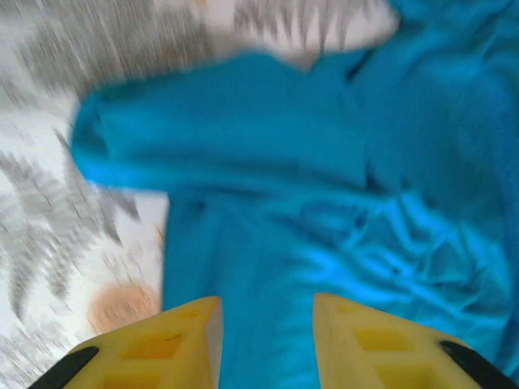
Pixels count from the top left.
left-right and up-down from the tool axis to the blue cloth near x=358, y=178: Right 8.0 cm and down 3.4 cm.
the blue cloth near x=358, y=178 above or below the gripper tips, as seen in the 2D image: Above.
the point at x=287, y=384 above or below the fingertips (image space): Below.
